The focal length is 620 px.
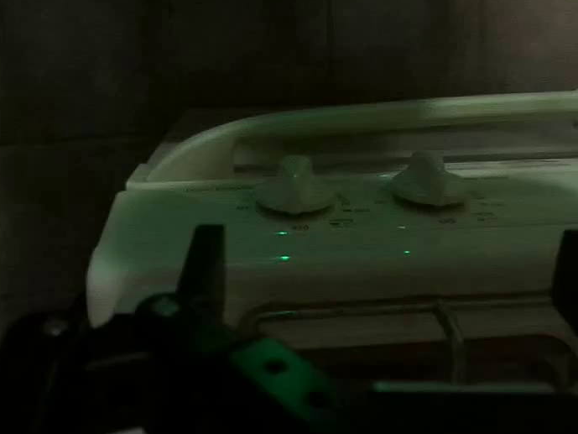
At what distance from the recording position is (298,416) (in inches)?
3.21

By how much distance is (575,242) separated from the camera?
0.156m

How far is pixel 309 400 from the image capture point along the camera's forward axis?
86 millimetres

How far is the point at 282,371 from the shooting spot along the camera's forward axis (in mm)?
92

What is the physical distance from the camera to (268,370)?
0.092m
